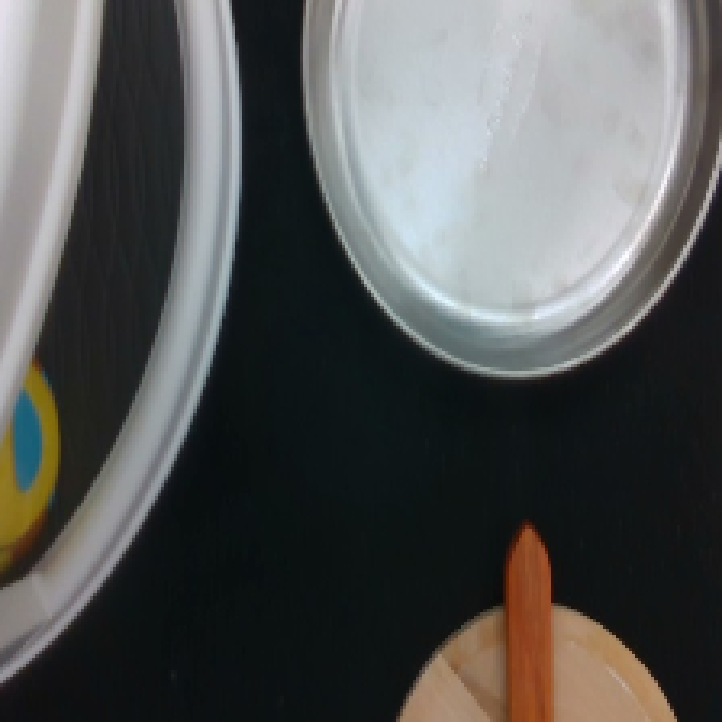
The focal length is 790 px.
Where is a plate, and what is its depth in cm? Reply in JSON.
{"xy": [517, 169], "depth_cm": 32.0}
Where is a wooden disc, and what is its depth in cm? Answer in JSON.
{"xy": [597, 678], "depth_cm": 31.4}
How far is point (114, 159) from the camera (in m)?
0.31
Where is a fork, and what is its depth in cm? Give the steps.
Pixel: (530, 620)
Edges: (507, 623), (549, 623)
Size in pixels = 549 - 507 = 42 px
Actual size ≈ 1.6 cm
Distance from the camera = focal length × actual size / size in pixels = 790 × 1.6 / 42 = 30.1 cm
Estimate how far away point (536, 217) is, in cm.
31.9
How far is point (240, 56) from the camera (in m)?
0.32
